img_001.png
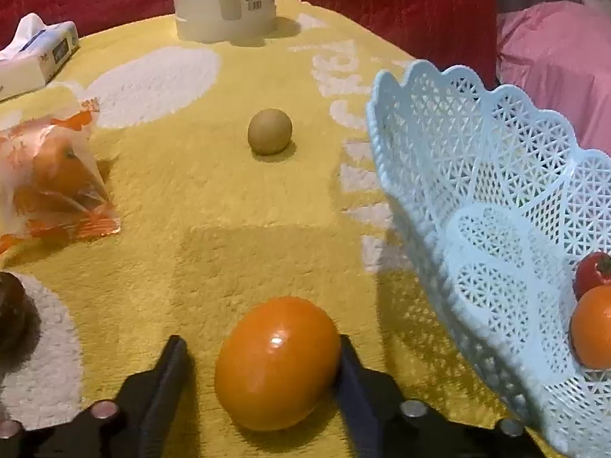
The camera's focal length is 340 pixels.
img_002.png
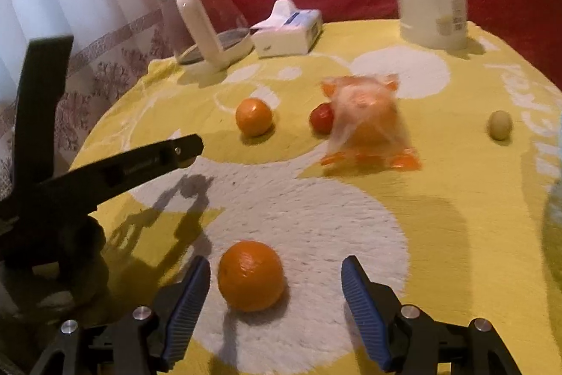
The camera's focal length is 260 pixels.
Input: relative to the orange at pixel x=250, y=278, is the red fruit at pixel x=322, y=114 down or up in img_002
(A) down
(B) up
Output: B
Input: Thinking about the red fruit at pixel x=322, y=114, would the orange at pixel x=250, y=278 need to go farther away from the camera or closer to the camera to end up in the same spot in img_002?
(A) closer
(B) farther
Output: B
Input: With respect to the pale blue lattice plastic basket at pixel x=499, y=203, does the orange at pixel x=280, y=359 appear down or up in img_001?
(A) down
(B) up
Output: A
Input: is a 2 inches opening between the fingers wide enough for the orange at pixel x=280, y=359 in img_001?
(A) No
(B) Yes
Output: B
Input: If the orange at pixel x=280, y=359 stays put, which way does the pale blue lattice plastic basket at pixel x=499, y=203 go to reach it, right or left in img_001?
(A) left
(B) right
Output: A
